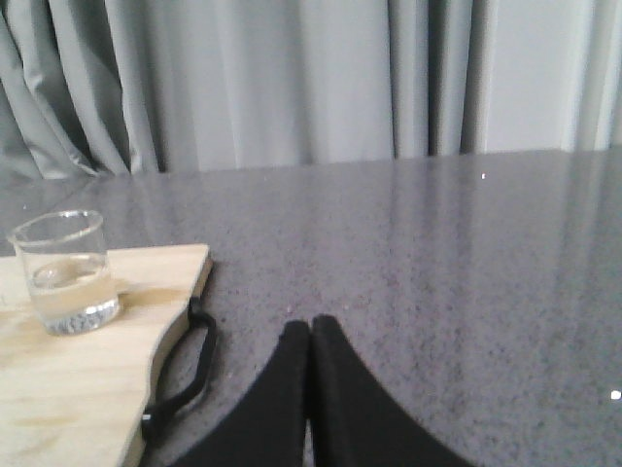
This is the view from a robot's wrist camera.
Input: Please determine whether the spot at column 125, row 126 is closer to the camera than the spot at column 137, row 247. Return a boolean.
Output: false
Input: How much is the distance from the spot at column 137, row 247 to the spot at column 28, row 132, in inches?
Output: 14.6
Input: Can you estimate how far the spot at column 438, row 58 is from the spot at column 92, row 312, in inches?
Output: 22.7
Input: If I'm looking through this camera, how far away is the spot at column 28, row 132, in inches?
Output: 26.8
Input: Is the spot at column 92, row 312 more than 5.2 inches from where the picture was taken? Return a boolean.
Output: true
